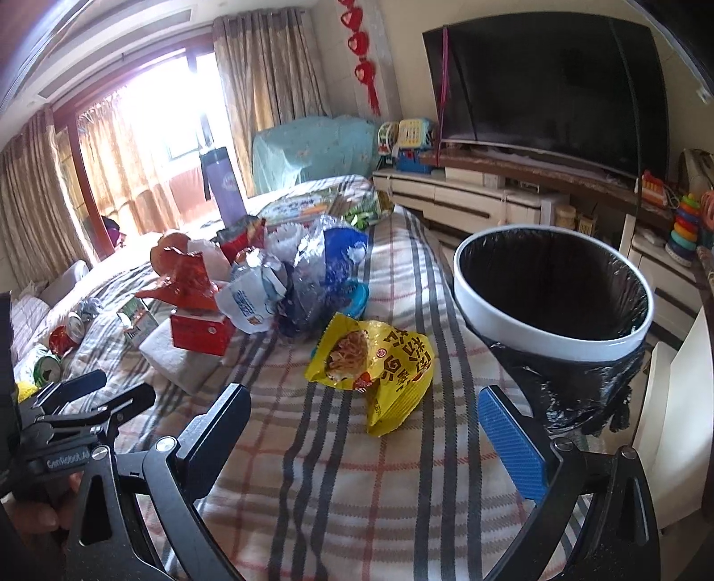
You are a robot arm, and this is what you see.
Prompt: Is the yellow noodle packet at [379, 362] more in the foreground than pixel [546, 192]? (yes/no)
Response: yes

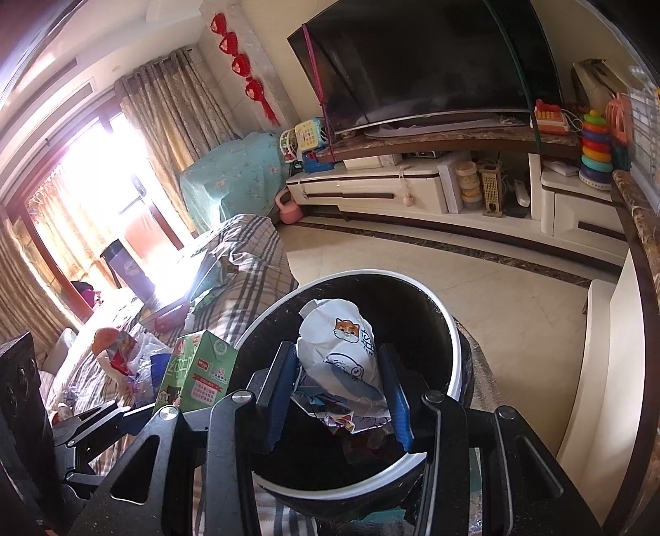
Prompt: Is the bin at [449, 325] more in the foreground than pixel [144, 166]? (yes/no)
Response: yes

